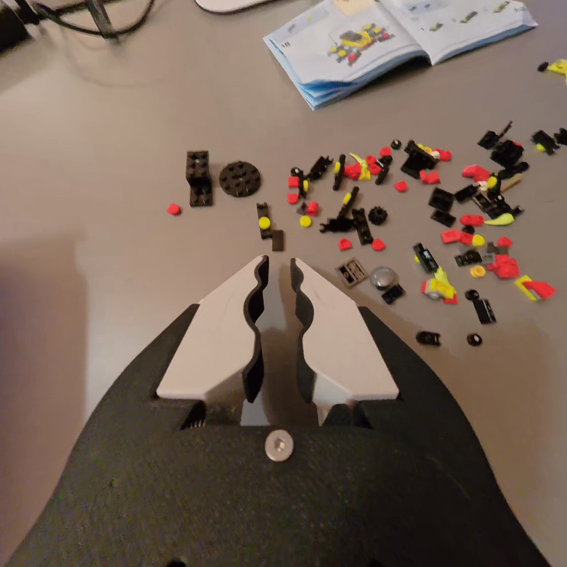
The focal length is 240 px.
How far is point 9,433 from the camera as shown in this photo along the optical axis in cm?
13.6

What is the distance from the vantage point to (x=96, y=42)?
0.23 metres

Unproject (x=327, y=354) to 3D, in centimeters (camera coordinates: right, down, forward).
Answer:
(1.4, 2.2, 7.5)

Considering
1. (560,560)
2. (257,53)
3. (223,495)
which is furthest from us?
(257,53)

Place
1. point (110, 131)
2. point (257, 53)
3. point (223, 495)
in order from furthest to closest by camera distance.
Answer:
point (257, 53) → point (110, 131) → point (223, 495)

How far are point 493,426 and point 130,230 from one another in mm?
268

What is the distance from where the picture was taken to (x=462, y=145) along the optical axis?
20.1 centimetres

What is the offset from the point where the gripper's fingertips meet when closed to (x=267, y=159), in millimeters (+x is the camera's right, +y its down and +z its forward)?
(-13, -87, 42)

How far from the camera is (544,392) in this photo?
0.15 metres

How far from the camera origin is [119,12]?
243 millimetres

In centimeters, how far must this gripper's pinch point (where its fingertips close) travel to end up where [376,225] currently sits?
8.0

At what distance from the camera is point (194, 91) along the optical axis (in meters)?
0.21

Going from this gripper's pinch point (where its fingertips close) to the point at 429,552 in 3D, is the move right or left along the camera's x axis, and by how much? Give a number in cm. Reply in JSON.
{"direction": "right", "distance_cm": 2.3}

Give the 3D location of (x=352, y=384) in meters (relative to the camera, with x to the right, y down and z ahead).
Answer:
(0.019, 0.028, 0.067)

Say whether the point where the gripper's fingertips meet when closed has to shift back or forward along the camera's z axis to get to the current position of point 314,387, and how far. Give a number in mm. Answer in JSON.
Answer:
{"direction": "back", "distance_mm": 81}

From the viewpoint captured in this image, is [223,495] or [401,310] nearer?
[223,495]

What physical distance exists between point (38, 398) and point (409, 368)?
0.20 meters

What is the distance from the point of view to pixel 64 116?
203 mm

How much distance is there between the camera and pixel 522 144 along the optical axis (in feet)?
0.66

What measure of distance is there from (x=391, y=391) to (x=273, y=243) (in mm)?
125

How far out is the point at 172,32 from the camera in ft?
0.77

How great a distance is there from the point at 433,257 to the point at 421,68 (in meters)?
0.20

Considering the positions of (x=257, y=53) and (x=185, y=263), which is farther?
(x=257, y=53)

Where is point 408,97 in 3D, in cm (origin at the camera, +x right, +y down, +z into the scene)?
(11.3, -16.9, 21.6)

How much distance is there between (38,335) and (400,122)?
1.038 ft

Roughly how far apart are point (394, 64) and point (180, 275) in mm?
255

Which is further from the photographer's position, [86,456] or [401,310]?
[401,310]
